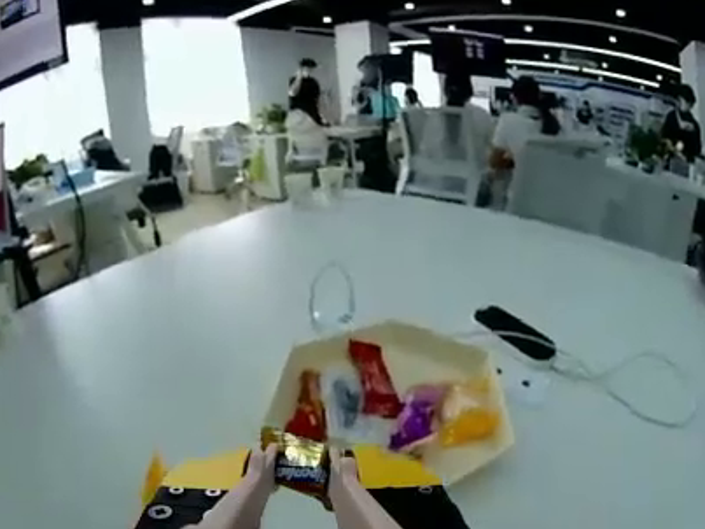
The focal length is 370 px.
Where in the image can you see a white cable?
(646, 370)

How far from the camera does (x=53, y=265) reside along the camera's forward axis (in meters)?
2.598

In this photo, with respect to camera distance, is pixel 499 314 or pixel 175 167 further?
pixel 175 167

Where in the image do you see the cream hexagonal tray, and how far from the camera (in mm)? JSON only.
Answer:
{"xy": [415, 342], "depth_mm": 382}

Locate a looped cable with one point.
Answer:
[331,291]

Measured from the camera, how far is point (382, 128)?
3.972 meters

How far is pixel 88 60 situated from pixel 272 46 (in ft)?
9.595

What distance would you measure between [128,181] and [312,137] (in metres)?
1.876

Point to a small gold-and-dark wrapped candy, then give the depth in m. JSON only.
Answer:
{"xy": [300, 456], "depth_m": 0.113}

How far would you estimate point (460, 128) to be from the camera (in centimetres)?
187.6

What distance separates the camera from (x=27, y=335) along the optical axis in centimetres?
39.7

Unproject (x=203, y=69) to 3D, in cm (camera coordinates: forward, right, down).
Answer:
(447.7, -203.4, -284.6)

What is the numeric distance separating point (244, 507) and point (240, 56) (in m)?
6.020

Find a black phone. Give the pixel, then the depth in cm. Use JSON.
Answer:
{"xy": [511, 331], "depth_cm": 40.6}

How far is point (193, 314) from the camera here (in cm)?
47.4

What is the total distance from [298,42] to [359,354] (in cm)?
650.2

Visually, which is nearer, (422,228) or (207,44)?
(422,228)

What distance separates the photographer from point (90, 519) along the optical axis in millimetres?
182

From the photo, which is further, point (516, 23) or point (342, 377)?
point (516, 23)

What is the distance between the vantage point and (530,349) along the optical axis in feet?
1.240

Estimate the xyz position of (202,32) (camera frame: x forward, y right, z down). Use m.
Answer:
(4.285, -2.047, -3.419)

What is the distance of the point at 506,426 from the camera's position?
0.259m
